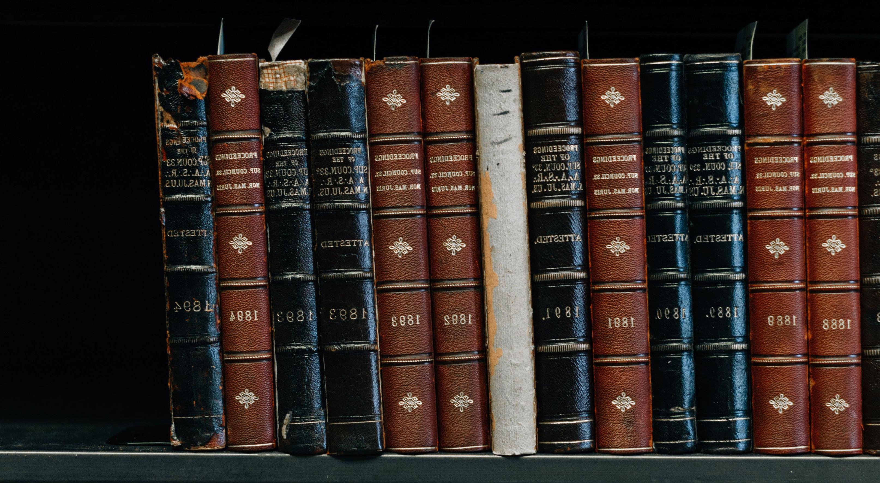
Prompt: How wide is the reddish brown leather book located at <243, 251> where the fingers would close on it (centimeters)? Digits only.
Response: 2.8

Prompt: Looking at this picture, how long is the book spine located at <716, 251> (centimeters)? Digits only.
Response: 24.2

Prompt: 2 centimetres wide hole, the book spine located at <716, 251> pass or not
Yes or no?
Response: No.

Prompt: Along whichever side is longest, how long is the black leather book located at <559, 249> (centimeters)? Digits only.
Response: 24.1

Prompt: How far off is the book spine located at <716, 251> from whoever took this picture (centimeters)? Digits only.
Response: 49.6

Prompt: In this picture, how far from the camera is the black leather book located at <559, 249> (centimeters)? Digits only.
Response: 49.4

